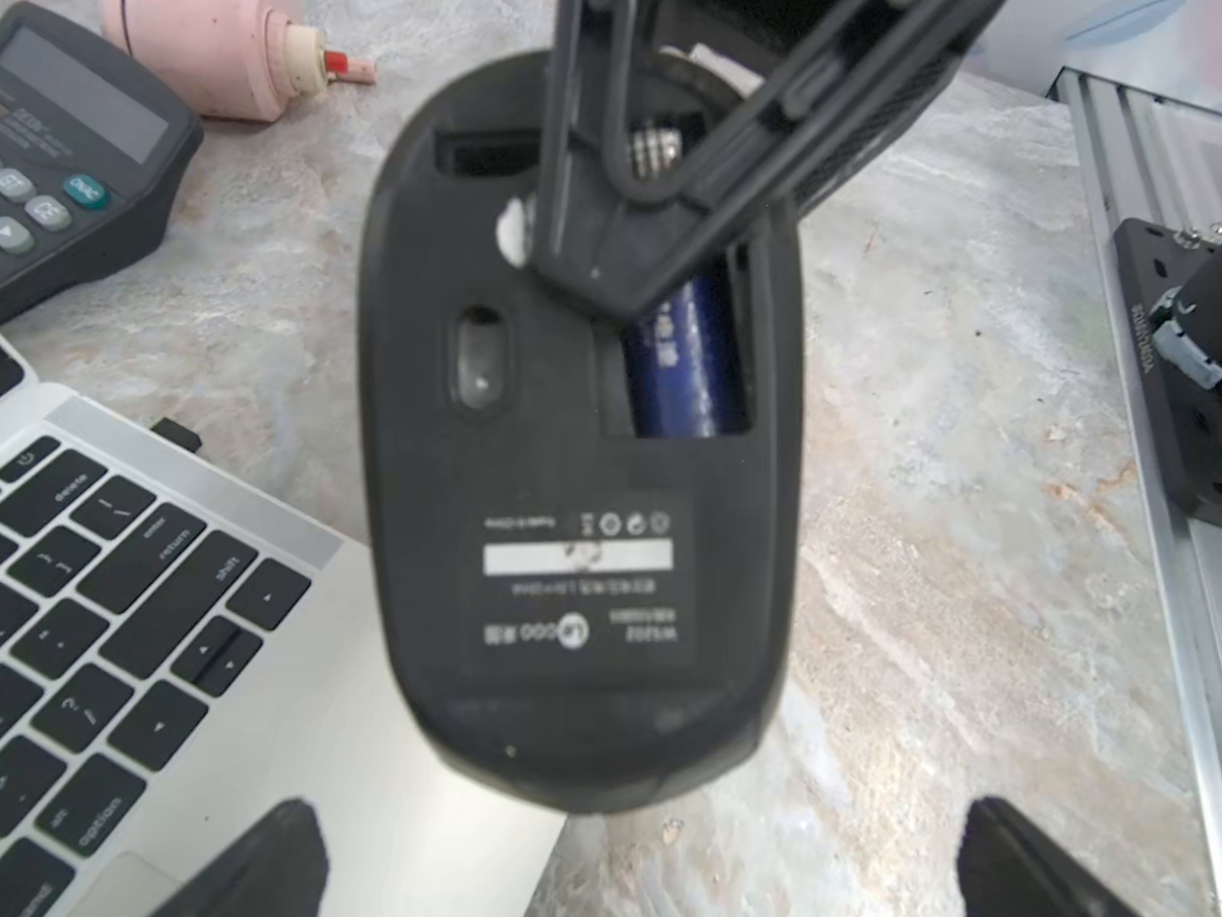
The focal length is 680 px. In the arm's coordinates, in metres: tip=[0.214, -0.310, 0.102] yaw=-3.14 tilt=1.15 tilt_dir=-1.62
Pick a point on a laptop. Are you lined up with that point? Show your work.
Laptop: at (37, 650)
Spot straight below the gripper: (603, 911)
Error right in the picture ≈ -0.151 m
Error up in the picture ≈ 0.052 m
Picture right, in the arm's axes = (cos(yaw), sin(yaw)) = (cos(-3.14), sin(-3.14)) = (-1.000, -0.002)
Picture up, in the arm's axes = (-sin(yaw), cos(yaw)) = (0.002, -1.000)
Move = error right * picture right + error up * picture up = -0.151 * (-1.000, -0.002) + 0.052 * (0.002, -1.000) = (0.151, -0.052) m
New position = tip + move = (0.214, -0.310) + (0.151, -0.052) = (0.365, -0.362) m
Length of the move = sqrt(0.151^2 + (-0.052)^2) = 0.160 m
Lined up (within 0.02 m)? 0.160 >= 0.02, so no
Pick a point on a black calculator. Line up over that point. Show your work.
Black calculator: at (24, 163)
Spot straight below the gripper: (603, 911)
Error right in the picture ≈ -0.233 m
Error up in the picture ≈ 0.222 m
Picture right, in the arm's axes = (cos(yaw), sin(yaw)) = (cos(-3.14), sin(-3.14)) = (-1.000, -0.002)
Picture up, in the arm's axes = (-sin(yaw), cos(yaw)) = (0.002, -1.000)
Move = error right * picture right + error up * picture up = -0.233 * (-1.000, -0.002) + 0.222 * (0.002, -1.000) = (0.233, -0.222) m
New position = tip + move = (0.214, -0.310) + (0.233, -0.222) = (0.447, -0.532) m
Length of the move = sqrt(0.233^2 + (-0.222)^2) = 0.322 m
Lined up to begin with (within 0.02 m)? 0.322 >= 0.02, so no
